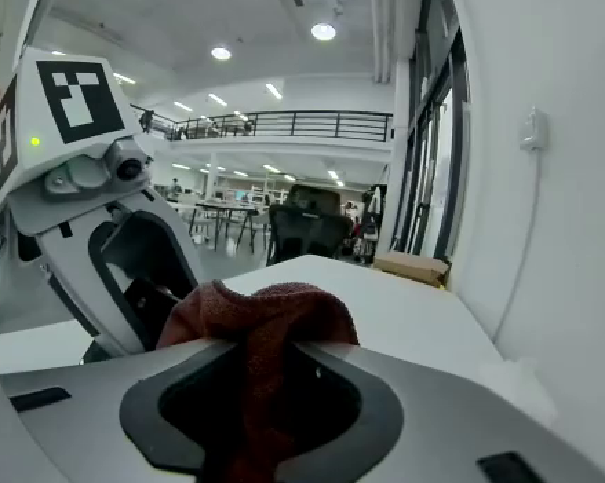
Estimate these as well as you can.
Input: Compared with the spot at [394, 113], is the cloth at [258, 344] farther from the camera? Return a boolean.
Output: false
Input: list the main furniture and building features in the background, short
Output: Office chair, tables, mezzanine railing, ceiling lights, windows
Input: How much distance lies between the spot at [341, 119] and the cloth at [258, 344], point to point (meters)?
Output: approximately 5.99 metres
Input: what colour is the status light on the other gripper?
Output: Yellow-green
Input: The spot at [341, 119] and the spot at [248, 348]: which of them is farther from the lens?
Output: the spot at [341, 119]
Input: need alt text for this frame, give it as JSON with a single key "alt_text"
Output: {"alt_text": "Wrist camera view of a gripper holding a bunched cloth over a white table, with a second gripper on the left and an open workspace with a mezzanine behind."}
